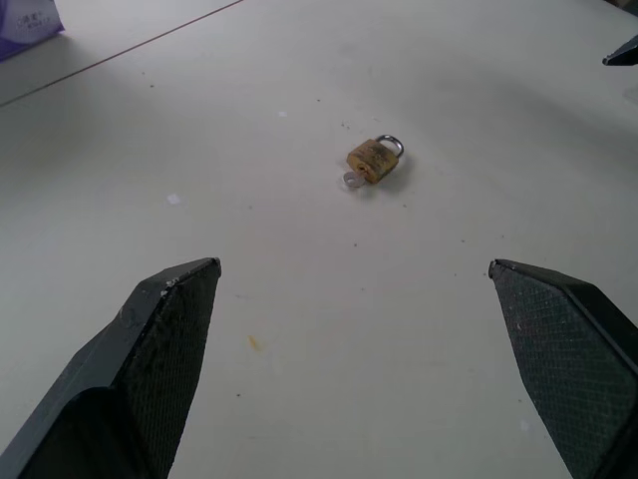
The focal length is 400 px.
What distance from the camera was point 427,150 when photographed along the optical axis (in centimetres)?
26.4

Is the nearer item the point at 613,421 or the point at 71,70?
the point at 613,421

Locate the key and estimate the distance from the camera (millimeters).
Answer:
[352,181], 232 millimeters

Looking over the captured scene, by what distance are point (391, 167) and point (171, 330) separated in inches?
7.63

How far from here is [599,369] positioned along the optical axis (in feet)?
0.20

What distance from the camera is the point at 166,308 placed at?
69 mm

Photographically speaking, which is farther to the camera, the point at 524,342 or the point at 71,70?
the point at 71,70

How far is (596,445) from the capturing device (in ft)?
0.21

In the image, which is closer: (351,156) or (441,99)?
(351,156)

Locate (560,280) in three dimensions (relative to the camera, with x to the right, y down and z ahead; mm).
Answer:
(48, 8, 78)

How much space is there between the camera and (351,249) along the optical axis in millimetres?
204

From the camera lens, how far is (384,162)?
9.41 inches

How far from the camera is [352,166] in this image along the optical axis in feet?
0.79

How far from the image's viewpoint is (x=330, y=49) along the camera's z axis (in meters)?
0.31

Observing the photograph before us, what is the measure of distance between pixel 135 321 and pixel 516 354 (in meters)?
0.08

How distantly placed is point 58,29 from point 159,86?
3.47 inches

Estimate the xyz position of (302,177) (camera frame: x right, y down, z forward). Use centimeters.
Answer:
(-1.0, -3.7, 22.6)

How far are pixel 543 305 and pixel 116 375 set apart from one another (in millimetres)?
78
